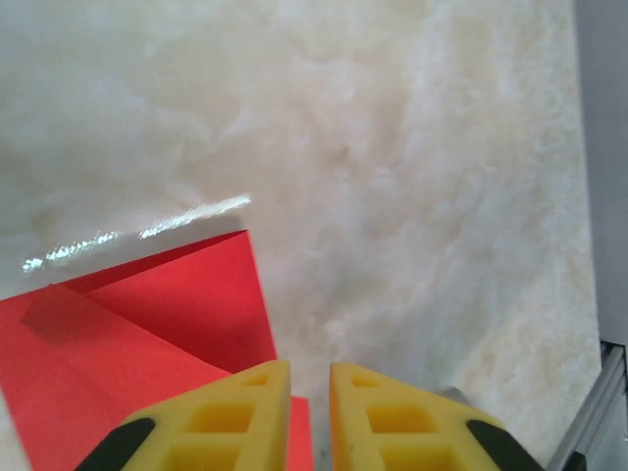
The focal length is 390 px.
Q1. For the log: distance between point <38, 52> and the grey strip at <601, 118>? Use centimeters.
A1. 59.9 centimeters or so.

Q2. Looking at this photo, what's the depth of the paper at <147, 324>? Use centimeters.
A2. Its depth is about 13.5 centimeters.

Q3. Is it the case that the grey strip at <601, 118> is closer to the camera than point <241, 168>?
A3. no

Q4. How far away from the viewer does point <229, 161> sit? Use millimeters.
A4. 160 millimeters from the camera.

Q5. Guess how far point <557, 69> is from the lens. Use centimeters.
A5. It's 38.1 centimeters away.

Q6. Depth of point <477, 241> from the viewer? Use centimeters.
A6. Roughly 29.0 centimeters from the viewpoint.

